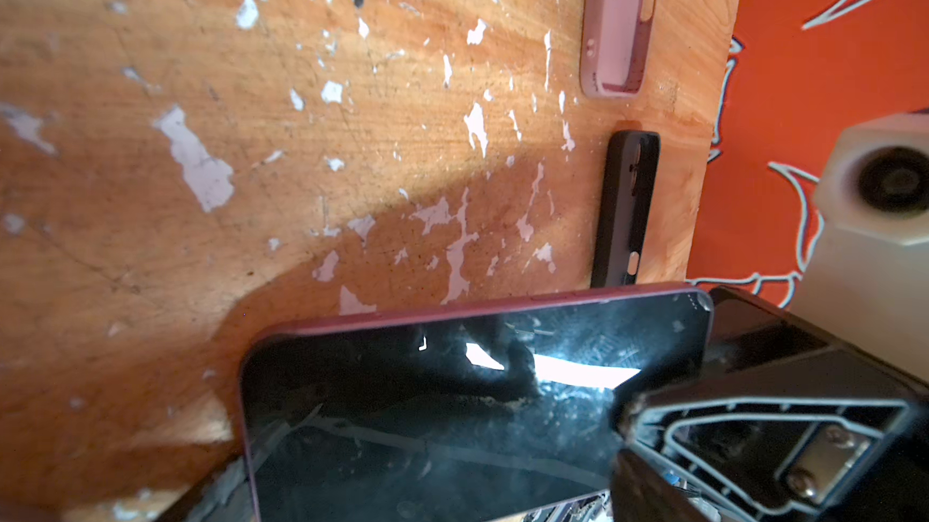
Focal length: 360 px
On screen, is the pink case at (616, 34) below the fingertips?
No.
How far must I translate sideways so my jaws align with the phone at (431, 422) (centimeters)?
Should be 0.3cm to the right.
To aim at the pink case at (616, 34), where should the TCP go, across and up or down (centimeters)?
The offset is 11.4cm to the right and 10.5cm up.
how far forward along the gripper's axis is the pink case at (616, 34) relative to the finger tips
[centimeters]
The pink case at (616, 34): 17.8cm.
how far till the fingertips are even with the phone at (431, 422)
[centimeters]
I'd say 1.3cm.
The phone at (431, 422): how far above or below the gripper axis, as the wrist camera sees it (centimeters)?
Offset is 0.3cm up.
